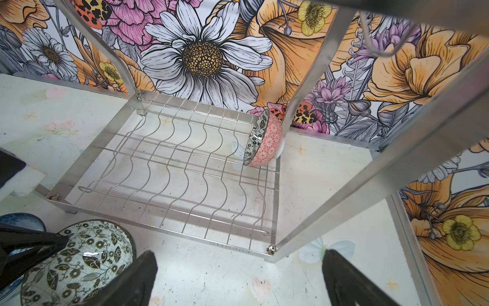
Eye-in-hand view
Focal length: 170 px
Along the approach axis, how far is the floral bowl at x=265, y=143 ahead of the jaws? 22.1 cm
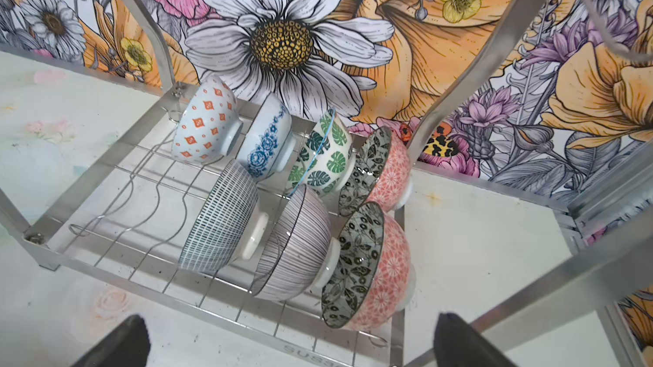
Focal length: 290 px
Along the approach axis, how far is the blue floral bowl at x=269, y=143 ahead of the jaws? 25.0 cm
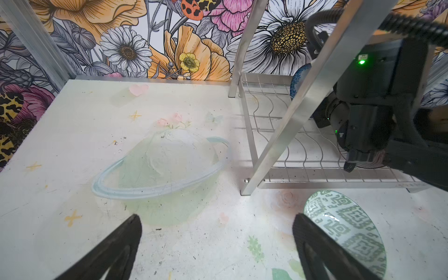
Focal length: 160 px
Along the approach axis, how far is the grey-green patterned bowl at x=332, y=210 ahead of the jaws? 13.3 cm
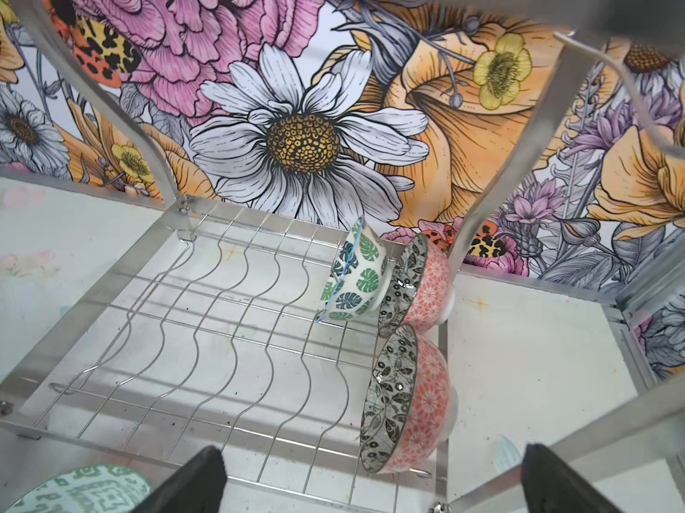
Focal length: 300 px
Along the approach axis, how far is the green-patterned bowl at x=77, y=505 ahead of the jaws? 8.1 cm
